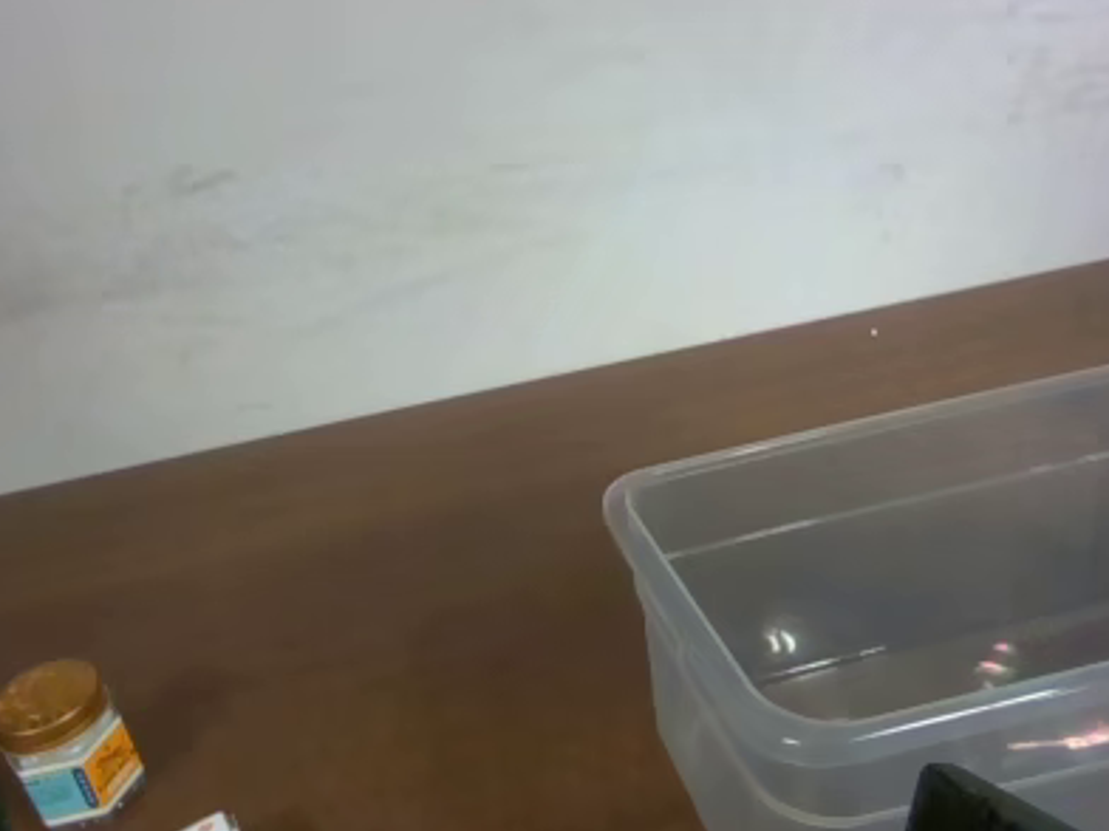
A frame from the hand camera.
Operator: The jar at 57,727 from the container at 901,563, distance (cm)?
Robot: about 30.4 cm
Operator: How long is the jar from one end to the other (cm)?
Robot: about 5.8 cm
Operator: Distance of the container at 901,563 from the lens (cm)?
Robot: about 33.4 cm
